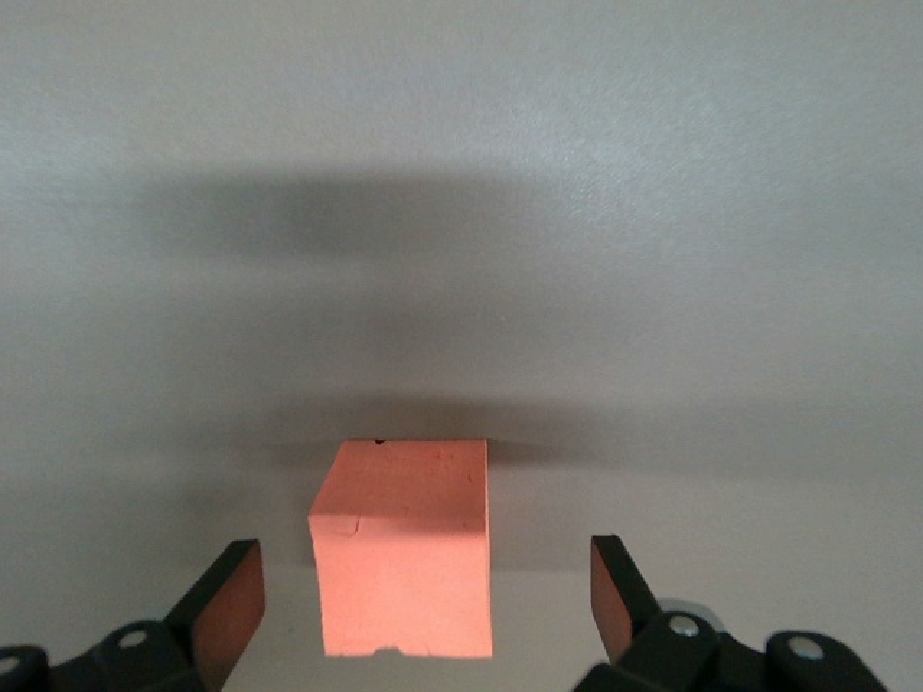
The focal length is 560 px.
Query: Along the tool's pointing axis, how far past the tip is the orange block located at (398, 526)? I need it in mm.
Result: Approximately 22 millimetres.
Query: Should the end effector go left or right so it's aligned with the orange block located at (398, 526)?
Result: Left, no doubt.
